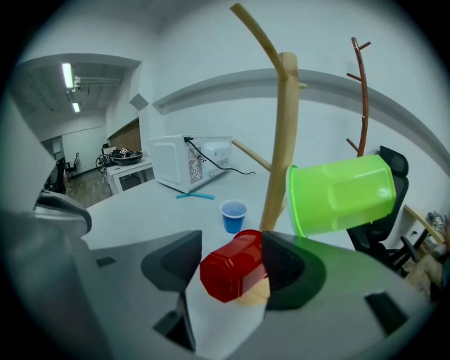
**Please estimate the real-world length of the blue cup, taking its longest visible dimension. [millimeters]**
87

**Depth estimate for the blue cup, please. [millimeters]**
294

